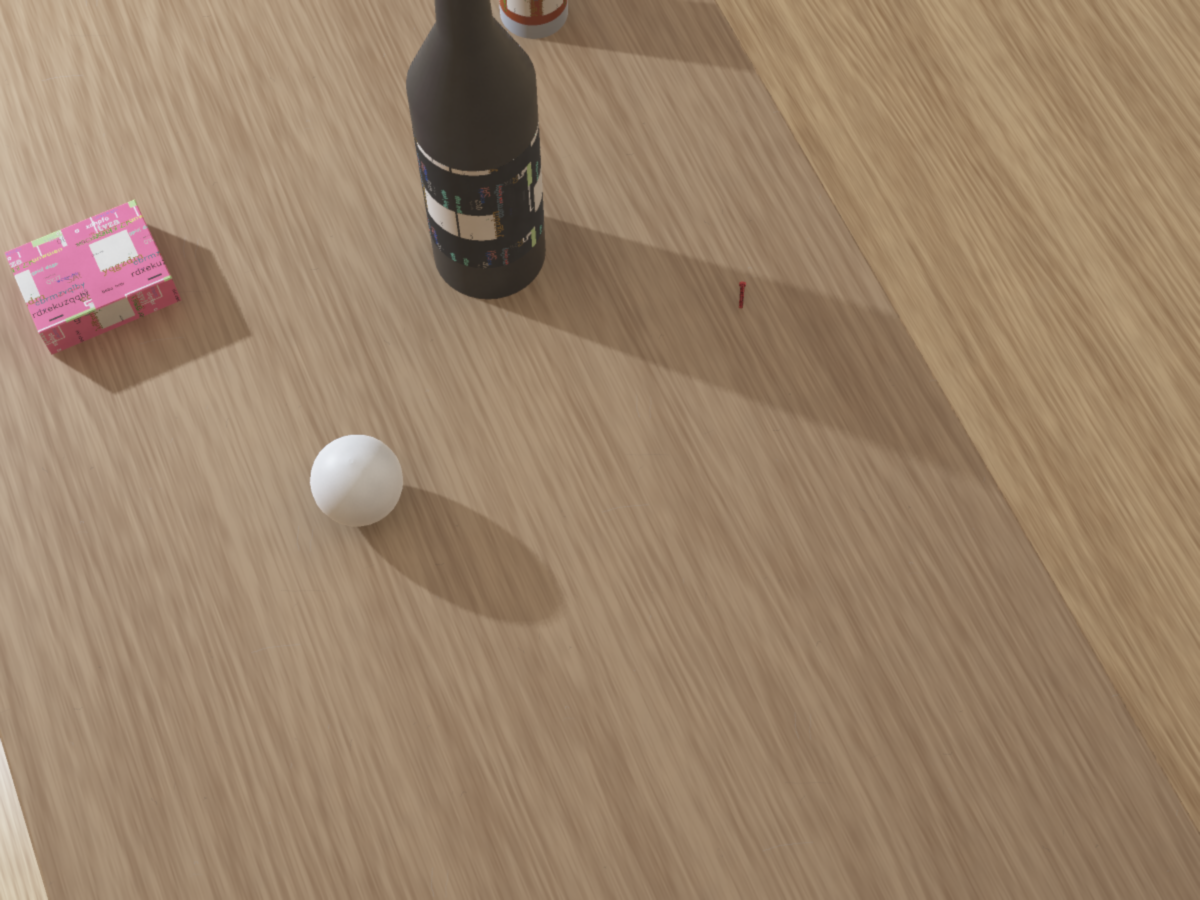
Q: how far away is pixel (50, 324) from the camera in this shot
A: 1137 mm
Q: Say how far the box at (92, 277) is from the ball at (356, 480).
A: 243 mm
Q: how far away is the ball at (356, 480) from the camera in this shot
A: 1063 mm
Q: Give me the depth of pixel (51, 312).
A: 1140 mm
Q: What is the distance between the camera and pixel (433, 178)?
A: 1067 mm
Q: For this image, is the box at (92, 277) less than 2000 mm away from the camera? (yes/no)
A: Yes
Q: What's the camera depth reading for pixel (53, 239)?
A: 1164 mm
